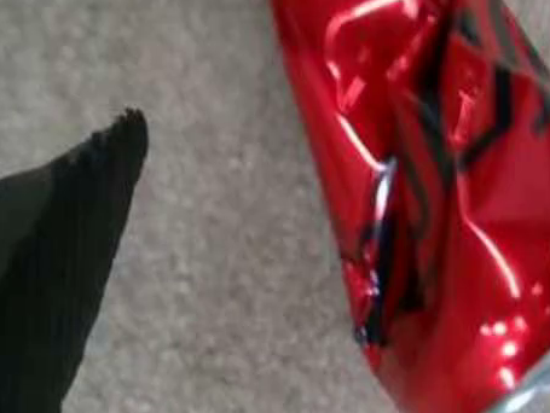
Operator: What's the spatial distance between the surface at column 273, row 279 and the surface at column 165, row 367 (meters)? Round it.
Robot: Straight line: 0.03 meters.
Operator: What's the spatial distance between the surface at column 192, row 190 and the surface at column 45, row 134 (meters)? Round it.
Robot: Straight line: 0.03 meters.
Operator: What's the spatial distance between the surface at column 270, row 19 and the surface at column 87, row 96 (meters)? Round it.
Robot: Straight line: 0.04 meters.
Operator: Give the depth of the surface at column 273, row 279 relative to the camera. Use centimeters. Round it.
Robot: Roughly 14 centimeters.
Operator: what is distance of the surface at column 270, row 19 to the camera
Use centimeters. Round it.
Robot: It's about 14 centimeters away.
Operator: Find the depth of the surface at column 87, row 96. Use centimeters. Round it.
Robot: Around 13 centimeters.
